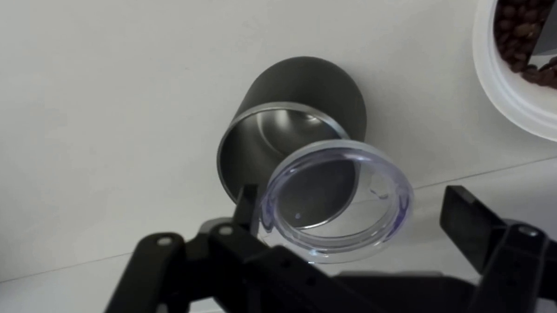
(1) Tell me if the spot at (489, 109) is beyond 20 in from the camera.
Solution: No
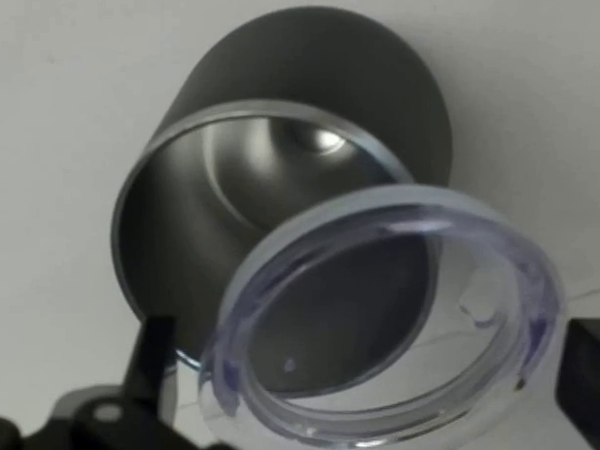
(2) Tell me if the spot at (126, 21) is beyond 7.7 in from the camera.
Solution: Yes
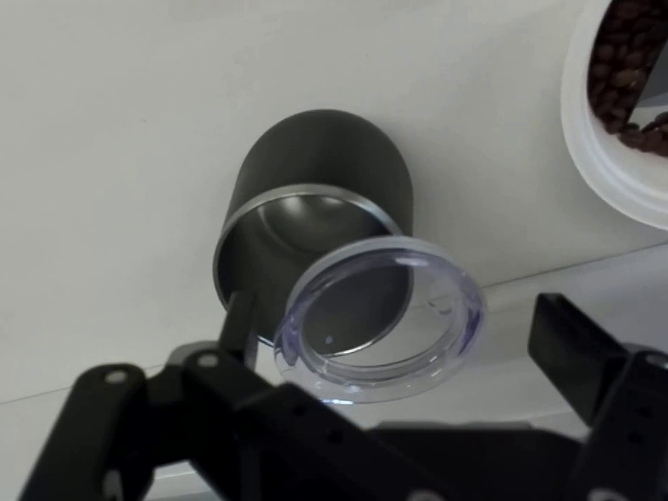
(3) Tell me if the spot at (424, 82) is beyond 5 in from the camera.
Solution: Yes
